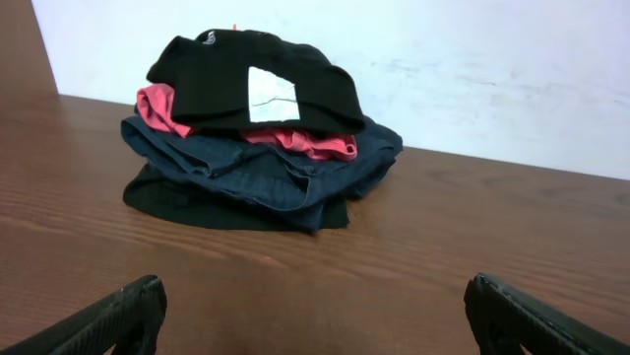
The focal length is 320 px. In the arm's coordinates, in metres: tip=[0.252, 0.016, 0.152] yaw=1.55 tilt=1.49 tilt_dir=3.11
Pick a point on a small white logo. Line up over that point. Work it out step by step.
Small white logo: at (211, 39)
Where the gripper would land: below the image
Offset right in the image ≈ -0.126 m
Offset up in the image ≈ 0.330 m
Image right, in the arm's axes = (cos(yaw), sin(yaw)) = (cos(1.55), sin(1.55)) = (0.021, 1.000)
Image up, in the arm's axes = (-sin(yaw), cos(yaw)) = (-1.000, 0.021)
Move = offset right · image right + offset up · image up = -0.126 · (0.021, 1.000) + 0.330 · (-1.000, 0.021) = (-0.333, -0.119) m
Target = tip + move = (0.252, 0.016) + (-0.333, -0.119) = (-0.081, -0.103) m
Distance to move = √((-0.333)² + (-0.119)²) = 0.354 m
Lined up before the move (within 0.02 m)? 0.354 ≥ 0.02, so no
